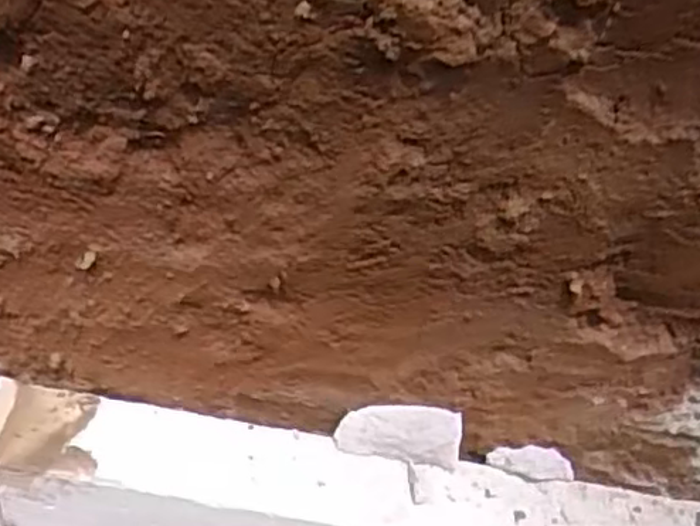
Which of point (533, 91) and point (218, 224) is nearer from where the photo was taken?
point (533, 91)

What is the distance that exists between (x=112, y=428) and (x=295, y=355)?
0.14 metres

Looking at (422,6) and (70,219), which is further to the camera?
(70,219)

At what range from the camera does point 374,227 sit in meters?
0.53

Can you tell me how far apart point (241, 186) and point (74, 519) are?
283 mm

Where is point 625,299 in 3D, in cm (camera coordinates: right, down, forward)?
(18.5, 2.5, 59.2)

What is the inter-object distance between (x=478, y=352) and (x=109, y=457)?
269mm

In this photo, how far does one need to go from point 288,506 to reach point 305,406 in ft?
0.27

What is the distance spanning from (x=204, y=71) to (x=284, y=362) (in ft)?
0.74

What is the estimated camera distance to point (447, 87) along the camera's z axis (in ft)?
1.56

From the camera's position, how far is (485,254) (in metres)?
0.55

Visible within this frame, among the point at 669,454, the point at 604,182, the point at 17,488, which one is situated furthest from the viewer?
the point at 669,454

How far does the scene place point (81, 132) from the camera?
19.80 inches

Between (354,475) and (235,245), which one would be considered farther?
(354,475)

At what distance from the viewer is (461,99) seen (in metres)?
0.48

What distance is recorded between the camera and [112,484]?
56.8 cm

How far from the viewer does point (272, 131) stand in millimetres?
494

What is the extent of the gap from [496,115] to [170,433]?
320 mm

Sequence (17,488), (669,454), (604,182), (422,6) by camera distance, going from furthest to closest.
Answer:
1. (669,454)
2. (17,488)
3. (604,182)
4. (422,6)

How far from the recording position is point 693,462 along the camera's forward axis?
66.8cm

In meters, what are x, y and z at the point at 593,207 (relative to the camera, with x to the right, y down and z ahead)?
(0.145, -0.033, 0.525)

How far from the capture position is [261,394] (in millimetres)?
627

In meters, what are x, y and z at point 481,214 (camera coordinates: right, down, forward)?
(0.079, -0.029, 0.528)
